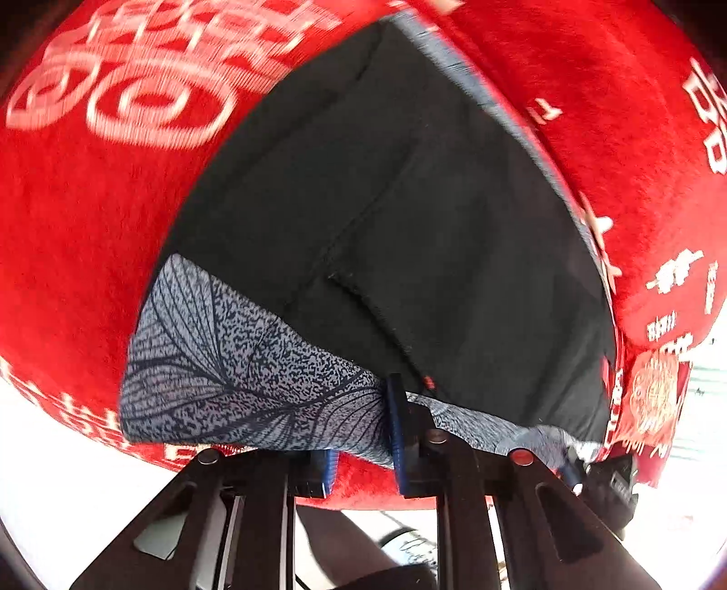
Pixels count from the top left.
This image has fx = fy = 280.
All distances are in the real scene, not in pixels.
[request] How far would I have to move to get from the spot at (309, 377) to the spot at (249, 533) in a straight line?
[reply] 65 mm.
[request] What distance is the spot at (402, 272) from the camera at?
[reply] 136 mm.
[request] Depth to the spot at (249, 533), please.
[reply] 42 mm.
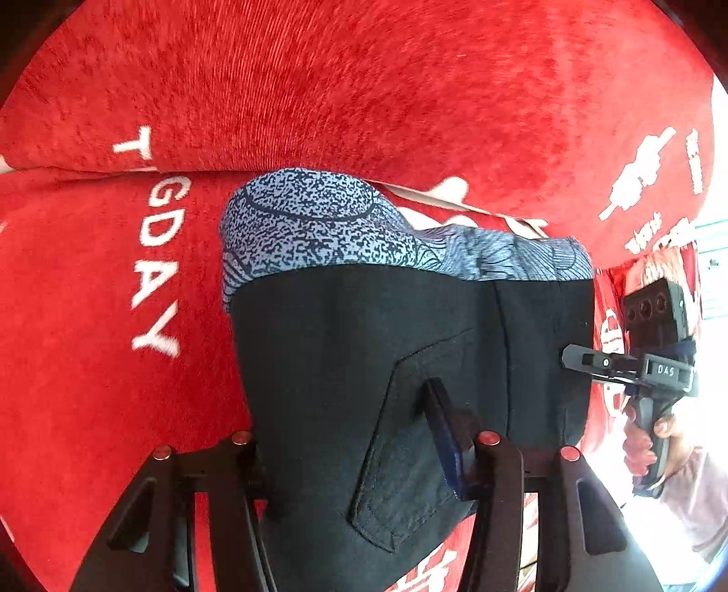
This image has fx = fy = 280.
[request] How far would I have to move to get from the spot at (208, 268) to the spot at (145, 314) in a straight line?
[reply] 59 mm.
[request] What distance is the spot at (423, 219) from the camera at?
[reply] 248 mm.
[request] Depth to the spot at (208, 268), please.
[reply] 178 mm.
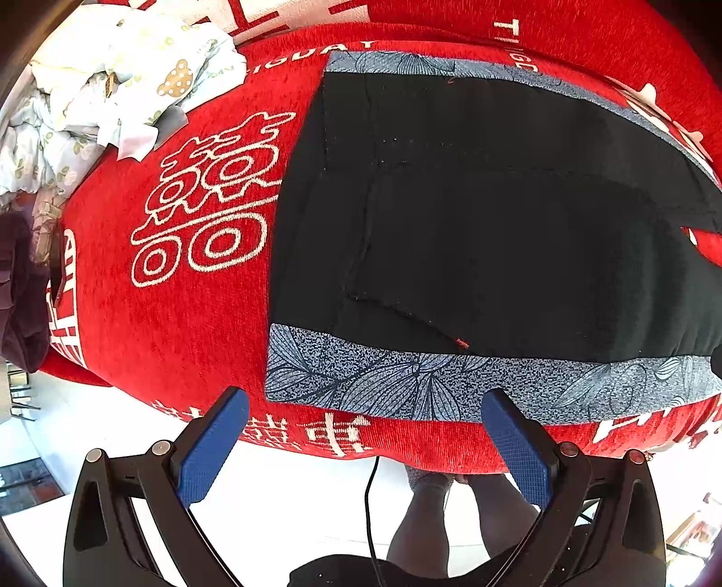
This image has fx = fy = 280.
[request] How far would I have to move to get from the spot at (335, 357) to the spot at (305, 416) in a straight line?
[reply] 58 mm.
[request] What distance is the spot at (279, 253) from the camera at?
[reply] 187 mm.
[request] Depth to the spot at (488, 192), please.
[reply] 171 mm.
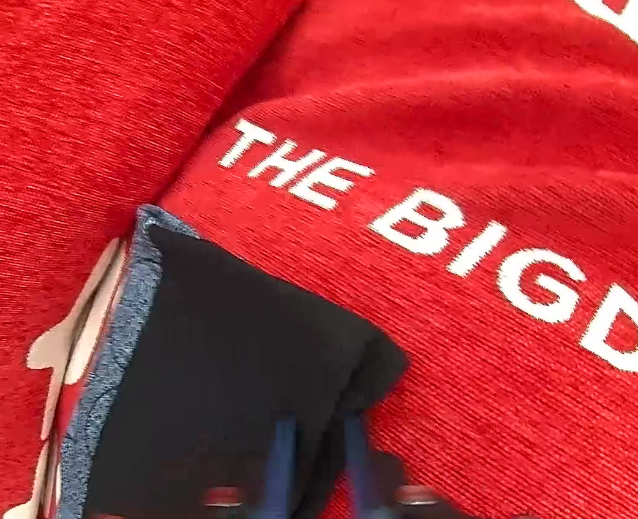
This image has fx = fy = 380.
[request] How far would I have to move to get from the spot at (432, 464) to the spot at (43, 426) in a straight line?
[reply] 301 mm.
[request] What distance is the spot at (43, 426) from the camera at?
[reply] 227 mm.
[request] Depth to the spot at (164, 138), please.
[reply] 238 mm.
